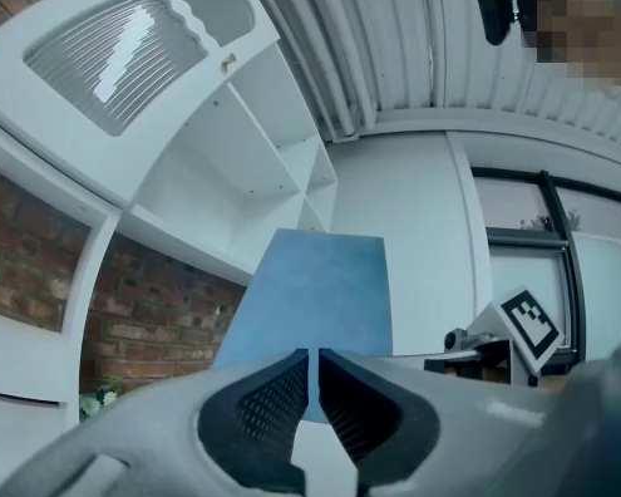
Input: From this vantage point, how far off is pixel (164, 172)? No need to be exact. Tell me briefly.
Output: From where the picture was taken, pixel (164, 172) is about 43 centimetres away.
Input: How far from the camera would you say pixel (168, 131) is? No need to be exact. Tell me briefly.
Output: From where the picture was taken, pixel (168, 131) is about 22 centimetres away.
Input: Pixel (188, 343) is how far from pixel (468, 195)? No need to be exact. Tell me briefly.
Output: The actual distance between pixel (468, 195) and pixel (188, 343) is close to 164 centimetres.
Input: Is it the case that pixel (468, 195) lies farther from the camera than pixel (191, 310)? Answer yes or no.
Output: Yes.
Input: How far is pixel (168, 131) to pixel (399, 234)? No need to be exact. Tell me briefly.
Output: A string stretched from pixel (168, 131) to pixel (399, 234) would measure 113 centimetres.
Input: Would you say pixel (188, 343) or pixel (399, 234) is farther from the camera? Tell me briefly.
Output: As for pixel (188, 343) and pixel (399, 234), the farther away is pixel (399, 234).
